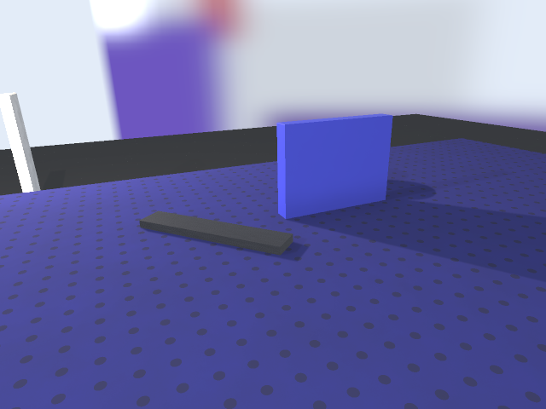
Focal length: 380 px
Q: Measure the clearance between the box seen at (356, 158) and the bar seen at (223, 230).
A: 0.056 m.
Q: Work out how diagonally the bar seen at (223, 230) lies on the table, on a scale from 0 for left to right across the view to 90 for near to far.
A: 25 degrees.
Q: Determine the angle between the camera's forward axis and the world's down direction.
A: 70 degrees.
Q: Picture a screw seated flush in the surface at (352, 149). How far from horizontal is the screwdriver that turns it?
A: 0 degrees.
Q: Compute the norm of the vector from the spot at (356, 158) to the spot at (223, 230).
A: 0.199 m.
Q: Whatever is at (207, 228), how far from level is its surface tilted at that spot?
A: 1 degree.
